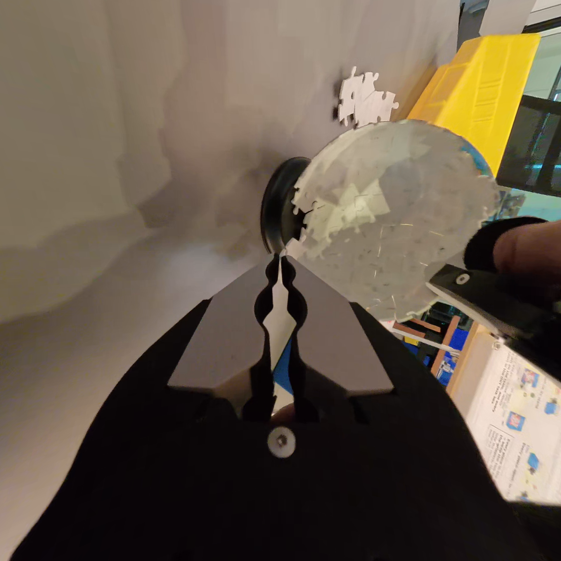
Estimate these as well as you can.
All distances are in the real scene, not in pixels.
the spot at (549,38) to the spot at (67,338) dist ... 579.7 centimetres
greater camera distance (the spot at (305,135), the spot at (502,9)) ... the spot at (502,9)
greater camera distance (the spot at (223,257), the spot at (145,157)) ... the spot at (223,257)
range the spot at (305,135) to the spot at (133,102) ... 12.4 centimetres
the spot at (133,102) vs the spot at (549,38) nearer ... the spot at (133,102)
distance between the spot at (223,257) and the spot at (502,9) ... 89.2 centimetres
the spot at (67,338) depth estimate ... 11.2 centimetres
